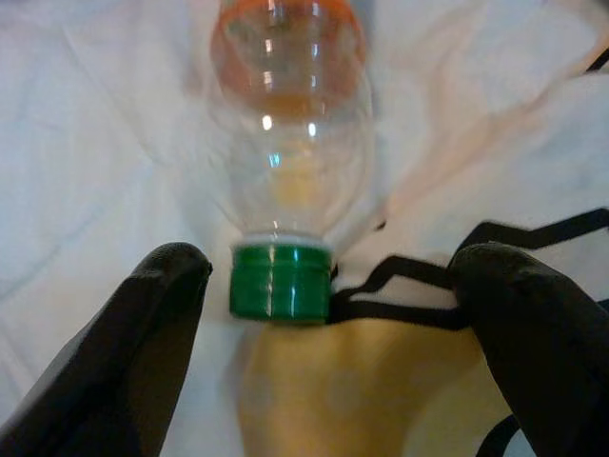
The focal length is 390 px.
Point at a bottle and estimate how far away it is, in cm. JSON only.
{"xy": [290, 105], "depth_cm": 11.5}
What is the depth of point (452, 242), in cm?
10.8
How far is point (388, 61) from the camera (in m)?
0.15
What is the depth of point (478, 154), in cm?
11.9
